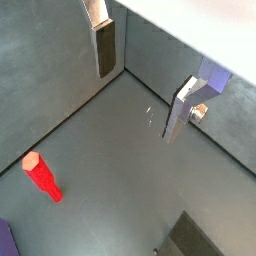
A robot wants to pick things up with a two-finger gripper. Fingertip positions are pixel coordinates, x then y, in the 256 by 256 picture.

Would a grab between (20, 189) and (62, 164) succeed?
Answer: Yes

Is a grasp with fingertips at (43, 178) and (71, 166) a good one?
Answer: No

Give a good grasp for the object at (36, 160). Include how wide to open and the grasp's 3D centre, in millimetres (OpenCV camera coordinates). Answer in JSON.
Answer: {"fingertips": [[27, 190], [54, 159]], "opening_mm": 45, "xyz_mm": [-119, 49, 222]}

